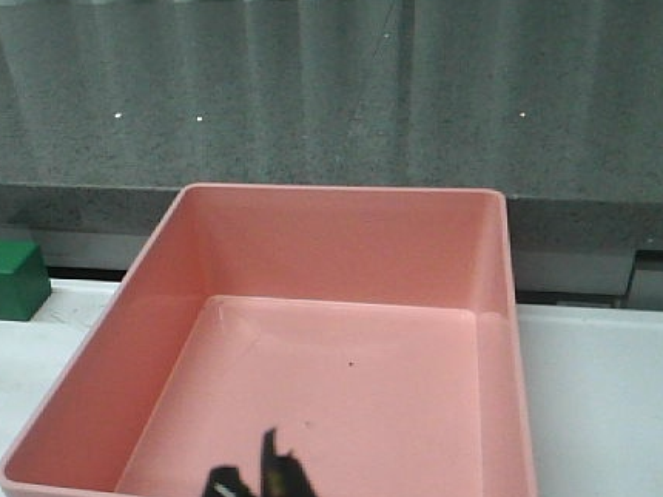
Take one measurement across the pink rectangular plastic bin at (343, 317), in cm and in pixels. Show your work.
Physical size ≈ 23.5 cm
Opposite edges: (67, 369), (528, 434)
Apparent size = √((528 − 67)² + (434 − 369)²) = 466 px
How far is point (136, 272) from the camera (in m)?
0.49
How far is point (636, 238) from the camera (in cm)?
54.6
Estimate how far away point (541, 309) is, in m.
0.59
